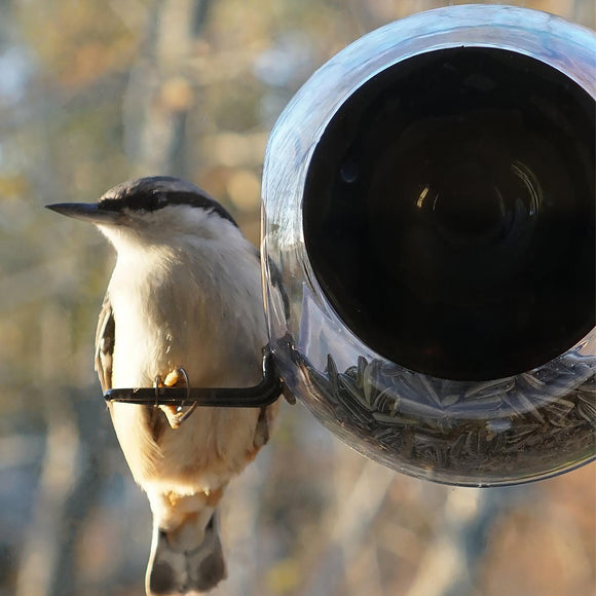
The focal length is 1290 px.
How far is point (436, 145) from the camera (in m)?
0.276
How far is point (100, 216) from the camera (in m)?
0.342
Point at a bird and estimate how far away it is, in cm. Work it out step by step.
Location: (180, 345)
Edge pixels: (164, 176), (195, 592)
Span in the image = √((195 - 164)² + (592 - 176)²) = 417 px
Physical span ≈ 11.2 cm
Distance = focal length · physical span / span in the image = 1290 · 11.2 / 417 = 34.6 cm
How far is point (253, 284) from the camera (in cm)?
34.4
